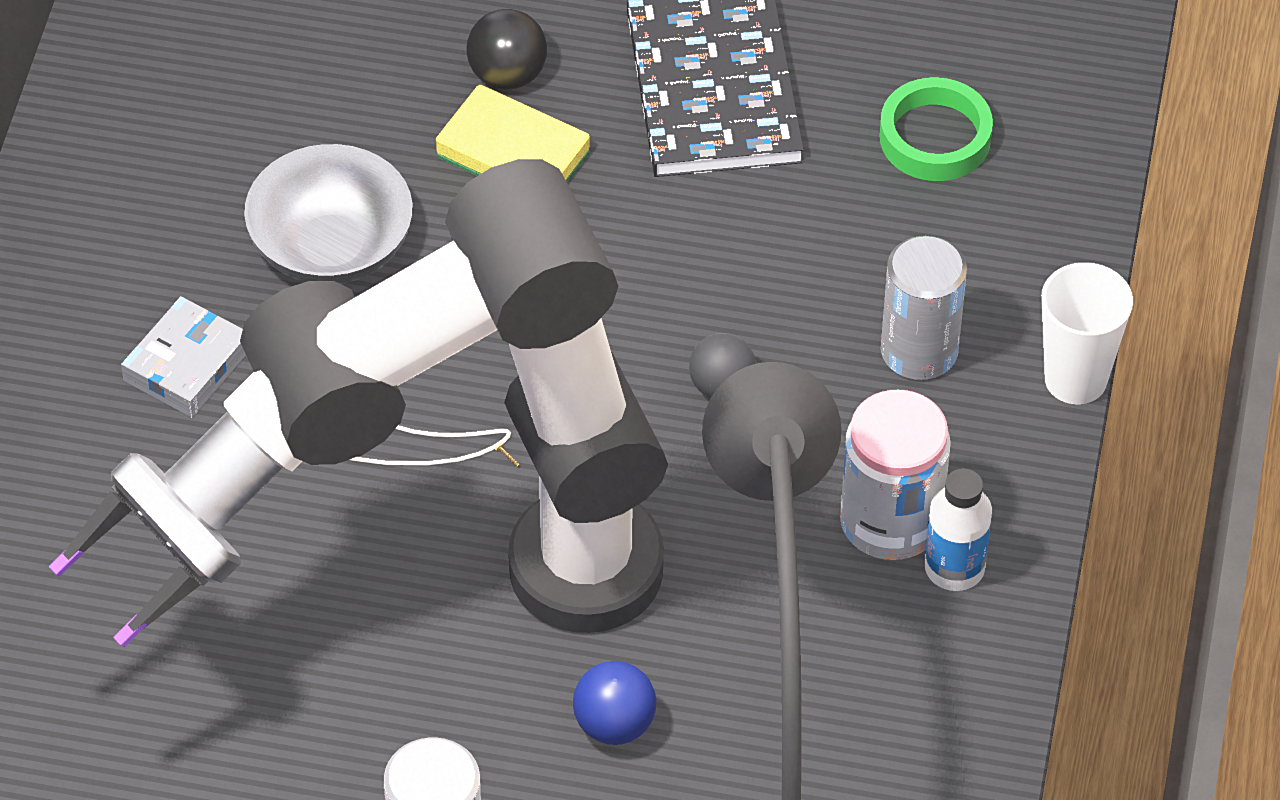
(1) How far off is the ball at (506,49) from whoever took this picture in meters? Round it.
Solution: 4.1
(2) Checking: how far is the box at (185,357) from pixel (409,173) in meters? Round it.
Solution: 0.3
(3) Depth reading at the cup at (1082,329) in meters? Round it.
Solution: 3.9
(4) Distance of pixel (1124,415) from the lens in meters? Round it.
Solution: 5.1
